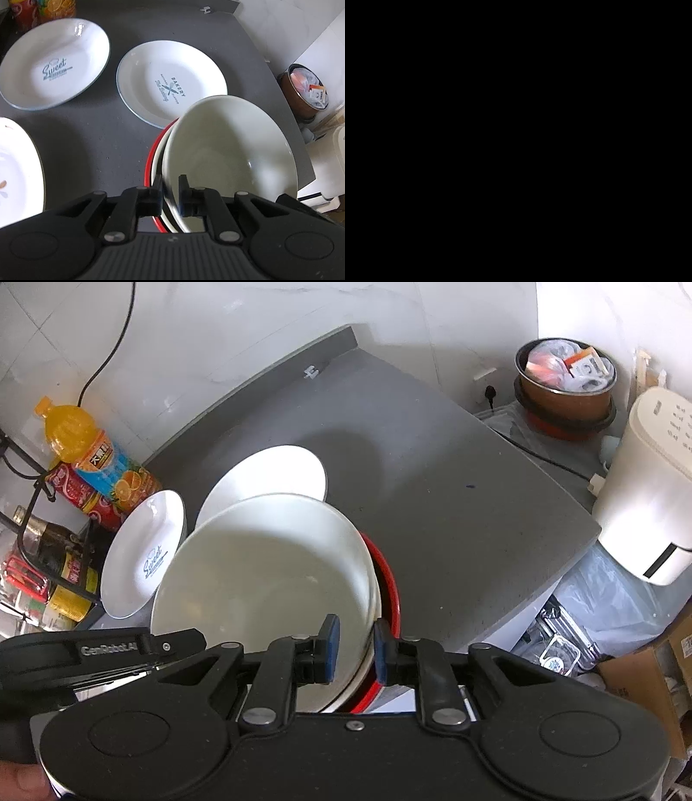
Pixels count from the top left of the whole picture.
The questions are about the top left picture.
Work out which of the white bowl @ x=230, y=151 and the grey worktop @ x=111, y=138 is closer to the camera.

The white bowl.

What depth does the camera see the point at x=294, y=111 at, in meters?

0.655 meters.

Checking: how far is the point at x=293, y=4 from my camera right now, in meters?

0.456 meters.

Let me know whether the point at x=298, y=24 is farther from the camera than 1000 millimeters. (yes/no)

No.

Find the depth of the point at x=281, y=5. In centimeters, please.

46.0 centimeters.

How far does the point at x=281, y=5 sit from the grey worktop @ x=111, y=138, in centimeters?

65.9 centimeters.

